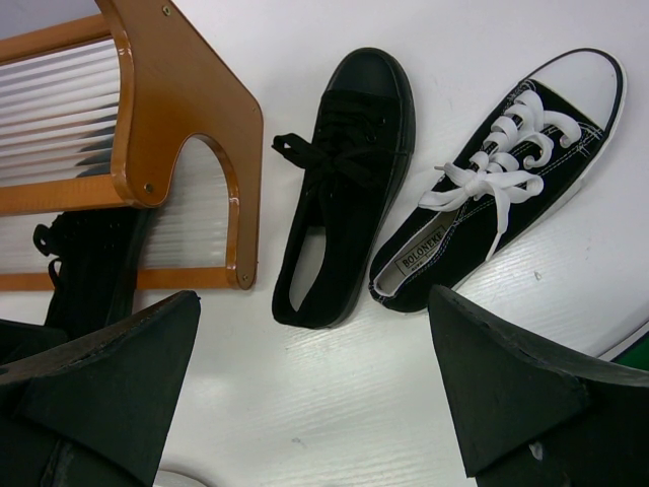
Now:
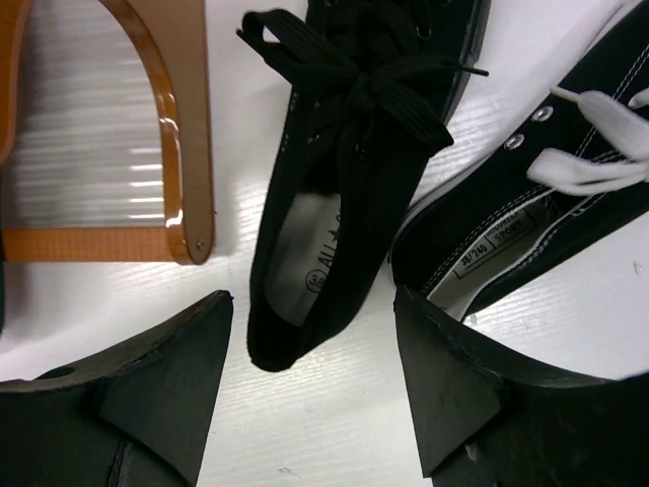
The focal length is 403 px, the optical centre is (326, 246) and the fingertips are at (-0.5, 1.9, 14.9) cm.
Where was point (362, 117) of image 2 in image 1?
[330, 178]
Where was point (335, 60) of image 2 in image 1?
[316, 152]
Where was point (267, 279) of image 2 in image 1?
[290, 287]
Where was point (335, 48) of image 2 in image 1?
[317, 148]
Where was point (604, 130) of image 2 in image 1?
[448, 176]
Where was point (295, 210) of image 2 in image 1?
[308, 245]
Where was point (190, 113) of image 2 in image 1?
[247, 195]
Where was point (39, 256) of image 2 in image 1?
[154, 285]
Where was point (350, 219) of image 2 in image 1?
[332, 239]
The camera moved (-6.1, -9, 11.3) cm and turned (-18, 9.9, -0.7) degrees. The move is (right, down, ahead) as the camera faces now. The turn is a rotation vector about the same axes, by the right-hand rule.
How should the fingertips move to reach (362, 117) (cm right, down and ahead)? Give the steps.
Same point in image 1: (330, 178)
Lens distortion: small
Without the rotation = (330, 178) rotated by (18, -9.9, 0.7) degrees = (257, 33)
Parallax in x = 257 - 362 = -105 px
Pixels from centre = 257 - 326 = -69 px
Depth = (focal length * move right - pixels from centre * move ahead) / parallax = (403 * (-6.1) - (-69) * 11.3) / (-105) = (-2458.3 - (-779.7)) / (-105) = -1678.6 / (-105) = 16.0 cm
Right of the camera = (x - centre x) * depth / focal length = (362 - 326) * 16.0 / 403 = 1.4 cm
Down from the camera = (y - centre y) * depth / focal length = (117 - 246) * 16.0 / 403 = -5.1 cm
From the fingertips = (right, down, depth) - fingertips = (1.4, -5.1, 16.0) - (-0.5, 1.9, 14.9) = (1.9, -7.0, 1.1) cm
Is that point where the fingertips would close? no
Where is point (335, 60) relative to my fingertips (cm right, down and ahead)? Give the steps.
Same point in image 1: (316, 152)
Lens distortion: small
Without the rotation = (316, 152) rotated by (18, -9.9, 0.7) degrees = (241, -2)
Parallax in x = 241 - 335 = -94 px
Pixels from centre = 241 - 326 = -85 px
Depth = (focal length * move right - pixels from centre * move ahead) / parallax = (403 * (-6.1) - (-85) * 11.3) / (-94) = (-2458.3 - (-960.5)) / (-94) = -1497.8 / (-94) = 15.9 cm
Right of the camera = (x - centre x) * depth / focal length = (335 - 326) * 15.9 / 403 = 0.4 cm
Down from the camera = (y - centre y) * depth / focal length = (60 - 246) * 15.9 / 403 = -7.3 cm
From the fingertips = (right, down, depth) - fingertips = (0.4, -7.3, 15.9) - (-0.5, 1.9, 14.9) = (0.9, -9.2, 1.0) cm
Is that point where the fingertips would close? no
